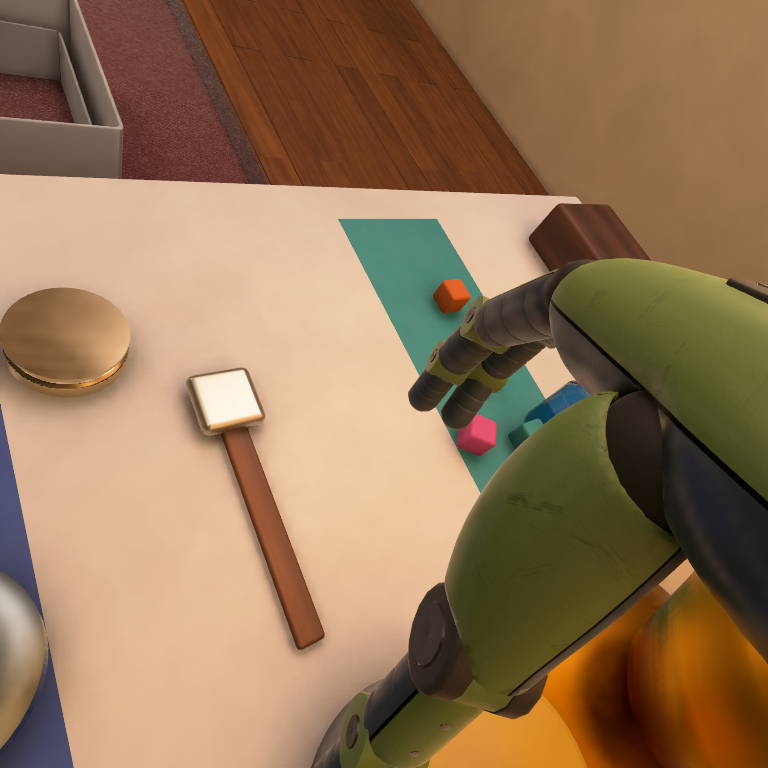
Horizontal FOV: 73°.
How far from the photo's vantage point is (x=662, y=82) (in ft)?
7.43

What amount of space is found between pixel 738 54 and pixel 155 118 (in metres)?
2.21

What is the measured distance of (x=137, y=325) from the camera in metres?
0.45

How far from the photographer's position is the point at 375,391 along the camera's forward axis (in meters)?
0.52

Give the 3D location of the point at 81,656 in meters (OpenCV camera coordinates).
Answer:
(-0.185, 0.167, 0.319)

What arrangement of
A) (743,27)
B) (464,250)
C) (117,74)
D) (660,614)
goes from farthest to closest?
(743,27) → (117,74) → (464,250) → (660,614)

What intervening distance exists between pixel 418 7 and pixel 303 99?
1.69m

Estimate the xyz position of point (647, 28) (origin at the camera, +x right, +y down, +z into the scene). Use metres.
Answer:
(1.152, -1.554, 2.273)

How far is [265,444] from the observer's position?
441mm

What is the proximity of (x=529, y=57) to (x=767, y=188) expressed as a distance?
1.42 metres

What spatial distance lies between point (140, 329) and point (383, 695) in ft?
1.34

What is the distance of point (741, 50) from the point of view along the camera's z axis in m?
2.02

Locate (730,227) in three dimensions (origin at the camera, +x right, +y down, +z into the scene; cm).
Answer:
(143.5, -64.8, 215.4)

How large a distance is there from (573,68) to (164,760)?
3079mm

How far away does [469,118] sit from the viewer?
9.422 feet

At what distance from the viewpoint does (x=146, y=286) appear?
470 mm

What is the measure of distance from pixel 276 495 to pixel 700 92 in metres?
2.58

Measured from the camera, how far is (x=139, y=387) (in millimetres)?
420

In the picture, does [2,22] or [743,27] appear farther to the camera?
[743,27]

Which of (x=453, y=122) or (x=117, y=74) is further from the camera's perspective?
(x=453, y=122)

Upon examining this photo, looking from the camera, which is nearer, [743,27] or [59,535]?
[59,535]

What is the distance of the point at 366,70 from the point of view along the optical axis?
264.9 centimetres

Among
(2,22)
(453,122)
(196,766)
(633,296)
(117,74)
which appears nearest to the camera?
(633,296)
